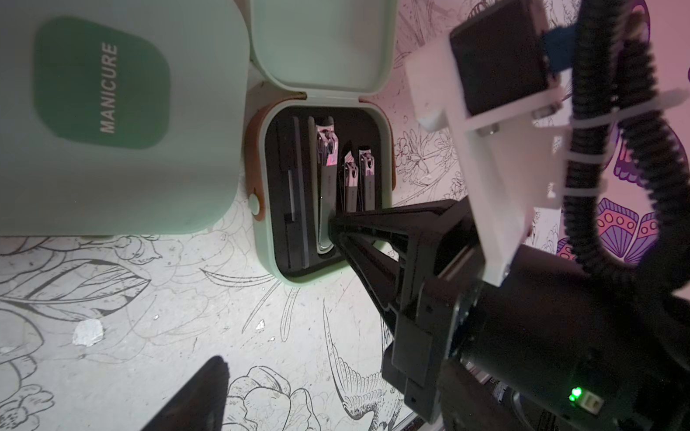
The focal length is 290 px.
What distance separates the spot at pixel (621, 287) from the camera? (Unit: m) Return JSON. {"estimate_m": 0.103}
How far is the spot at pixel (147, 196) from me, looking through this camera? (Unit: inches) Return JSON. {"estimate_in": 4.7}
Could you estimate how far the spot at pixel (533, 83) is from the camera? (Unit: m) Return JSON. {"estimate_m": 0.092}
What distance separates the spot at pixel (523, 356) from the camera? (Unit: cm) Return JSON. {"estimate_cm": 11.3}
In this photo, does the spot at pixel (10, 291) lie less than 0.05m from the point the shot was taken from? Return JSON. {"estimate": false}
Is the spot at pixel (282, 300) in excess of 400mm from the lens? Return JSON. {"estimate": false}
